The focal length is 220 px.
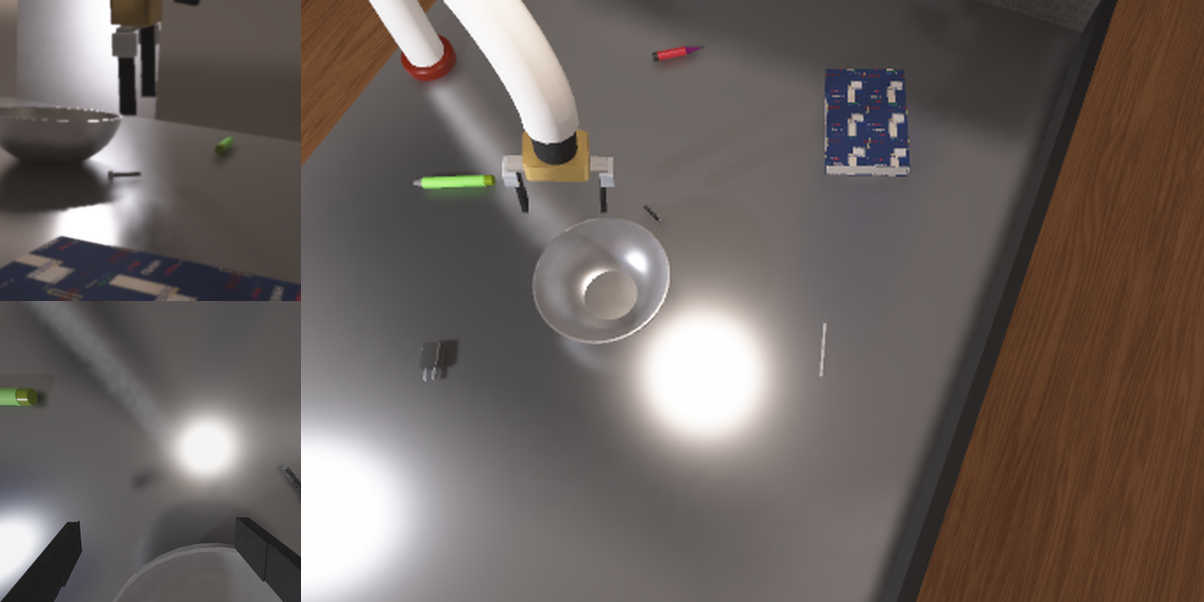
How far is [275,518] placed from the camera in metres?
0.211

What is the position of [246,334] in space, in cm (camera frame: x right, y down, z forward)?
(8.3, -10.0, 20.8)

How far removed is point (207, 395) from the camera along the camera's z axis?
21.5 cm

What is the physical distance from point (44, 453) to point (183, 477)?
0.154 metres

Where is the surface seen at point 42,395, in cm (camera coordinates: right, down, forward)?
(-11.5, -5.9, 24.0)

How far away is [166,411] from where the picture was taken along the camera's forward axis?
0.221 meters

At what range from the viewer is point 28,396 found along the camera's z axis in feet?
0.739

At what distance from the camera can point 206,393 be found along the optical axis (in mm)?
215

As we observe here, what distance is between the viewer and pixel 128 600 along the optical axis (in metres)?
0.195

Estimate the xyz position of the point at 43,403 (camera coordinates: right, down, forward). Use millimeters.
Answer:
(-115, -50, 240)

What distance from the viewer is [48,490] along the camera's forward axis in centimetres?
24.5

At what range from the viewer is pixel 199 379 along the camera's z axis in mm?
215

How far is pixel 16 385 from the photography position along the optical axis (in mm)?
244
